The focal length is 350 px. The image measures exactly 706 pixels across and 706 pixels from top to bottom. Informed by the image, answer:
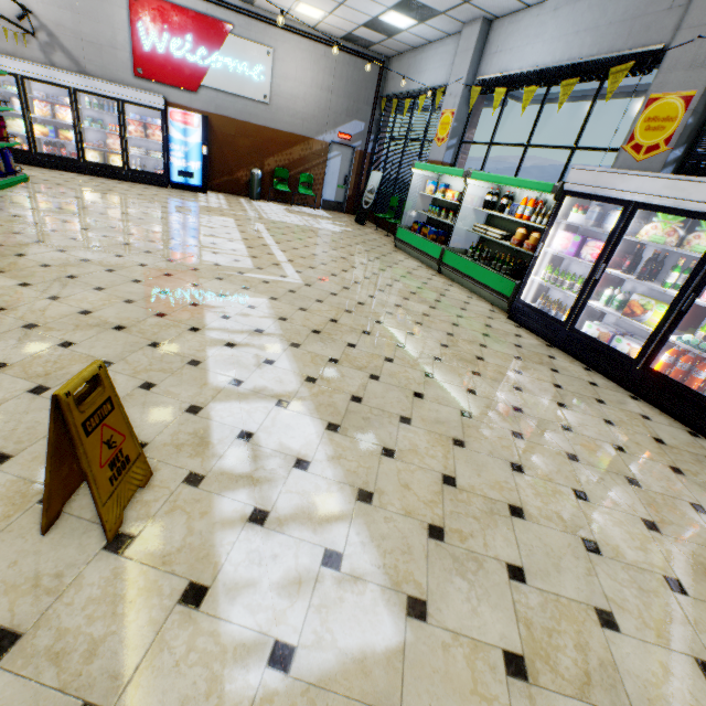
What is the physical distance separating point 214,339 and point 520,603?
9.95 ft

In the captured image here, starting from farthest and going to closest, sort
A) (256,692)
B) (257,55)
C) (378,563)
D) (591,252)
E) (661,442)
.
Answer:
(257,55), (591,252), (661,442), (378,563), (256,692)

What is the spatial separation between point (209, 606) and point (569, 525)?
212 cm

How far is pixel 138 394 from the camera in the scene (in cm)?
250

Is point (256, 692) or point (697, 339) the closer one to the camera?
point (256, 692)

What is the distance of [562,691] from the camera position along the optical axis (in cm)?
146

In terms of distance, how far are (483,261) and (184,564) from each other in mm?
6785

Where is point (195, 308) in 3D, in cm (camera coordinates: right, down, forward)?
(-173, -49, 388)

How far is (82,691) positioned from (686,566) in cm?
309

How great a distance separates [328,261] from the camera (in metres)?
6.78

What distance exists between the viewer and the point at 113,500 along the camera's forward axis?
162 centimetres

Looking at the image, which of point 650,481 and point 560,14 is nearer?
point 650,481

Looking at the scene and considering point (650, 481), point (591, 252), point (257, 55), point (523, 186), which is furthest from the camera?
point (257, 55)

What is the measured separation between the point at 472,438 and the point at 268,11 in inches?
515

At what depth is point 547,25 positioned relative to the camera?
254 inches

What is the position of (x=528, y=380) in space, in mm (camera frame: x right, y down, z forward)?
(1988, 305, 3988)

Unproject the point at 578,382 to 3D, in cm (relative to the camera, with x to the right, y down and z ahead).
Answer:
(269, 35, 421)

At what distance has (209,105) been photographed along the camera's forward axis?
1065cm

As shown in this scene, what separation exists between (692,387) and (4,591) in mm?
5562

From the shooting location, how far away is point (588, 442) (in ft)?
10.2

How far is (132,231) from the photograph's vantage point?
5977mm

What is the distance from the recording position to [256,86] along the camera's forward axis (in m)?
10.8

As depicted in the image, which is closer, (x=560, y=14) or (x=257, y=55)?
(x=560, y=14)
